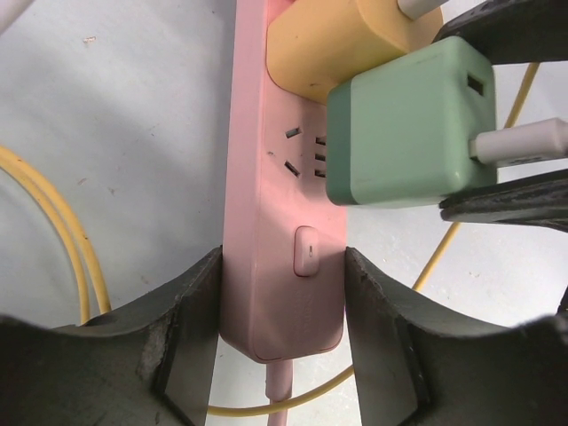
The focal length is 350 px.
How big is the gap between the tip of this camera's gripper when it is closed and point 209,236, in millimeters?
31

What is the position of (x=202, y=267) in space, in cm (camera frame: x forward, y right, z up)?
(12.1, -2.8, -2.0)

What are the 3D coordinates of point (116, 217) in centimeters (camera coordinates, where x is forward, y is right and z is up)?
(13.6, -6.6, -0.3)

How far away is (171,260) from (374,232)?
0.352 ft

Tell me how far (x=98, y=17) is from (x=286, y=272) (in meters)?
0.122

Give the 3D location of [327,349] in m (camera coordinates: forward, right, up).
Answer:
(0.129, 0.017, -0.053)

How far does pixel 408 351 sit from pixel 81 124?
0.442 ft

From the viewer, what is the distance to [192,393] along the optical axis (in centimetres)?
9.8

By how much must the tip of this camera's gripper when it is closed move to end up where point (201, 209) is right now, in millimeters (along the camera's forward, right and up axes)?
(1, -34, 18)

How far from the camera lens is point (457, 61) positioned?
0.084m

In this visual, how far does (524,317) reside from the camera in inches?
9.72

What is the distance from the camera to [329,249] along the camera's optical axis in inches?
5.20

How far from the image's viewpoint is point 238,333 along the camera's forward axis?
0.119 m

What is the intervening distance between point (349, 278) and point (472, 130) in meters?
0.065

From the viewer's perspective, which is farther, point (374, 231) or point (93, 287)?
point (374, 231)

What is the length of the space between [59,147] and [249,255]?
0.269 feet

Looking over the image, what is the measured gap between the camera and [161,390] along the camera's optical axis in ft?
0.245

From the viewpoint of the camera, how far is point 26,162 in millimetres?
124

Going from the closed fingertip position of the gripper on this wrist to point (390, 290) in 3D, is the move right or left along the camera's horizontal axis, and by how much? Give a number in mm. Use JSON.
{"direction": "right", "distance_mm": 31}

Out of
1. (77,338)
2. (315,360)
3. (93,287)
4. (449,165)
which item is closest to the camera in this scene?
(77,338)

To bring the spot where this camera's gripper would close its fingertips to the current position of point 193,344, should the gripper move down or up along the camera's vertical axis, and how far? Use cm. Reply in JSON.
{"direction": "down", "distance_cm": 2.1}

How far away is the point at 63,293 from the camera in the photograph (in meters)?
0.128

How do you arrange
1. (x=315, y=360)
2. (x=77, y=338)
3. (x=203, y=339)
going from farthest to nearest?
1. (x=315, y=360)
2. (x=203, y=339)
3. (x=77, y=338)

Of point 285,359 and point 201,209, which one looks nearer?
point 285,359

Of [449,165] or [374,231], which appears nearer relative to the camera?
[449,165]

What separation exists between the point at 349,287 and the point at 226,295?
1.78 inches

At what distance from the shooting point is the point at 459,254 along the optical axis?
21.8 centimetres
